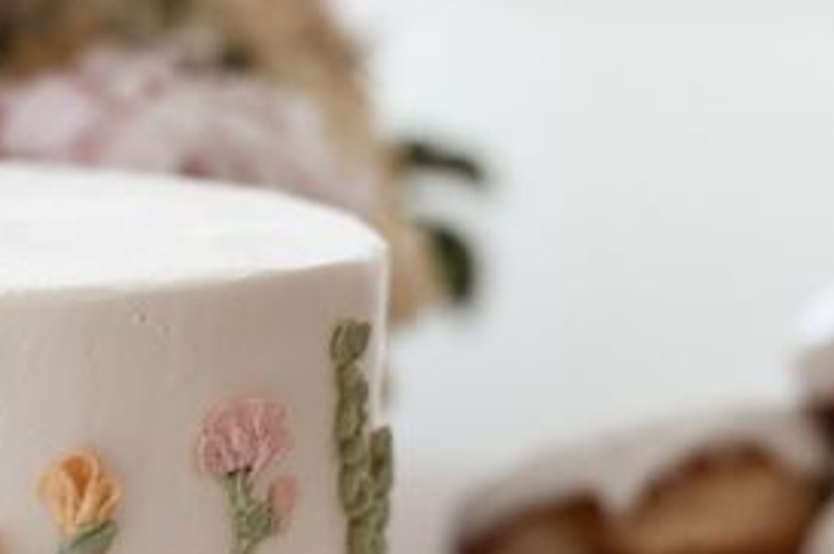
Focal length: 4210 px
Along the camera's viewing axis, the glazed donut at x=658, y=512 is 911 mm out.
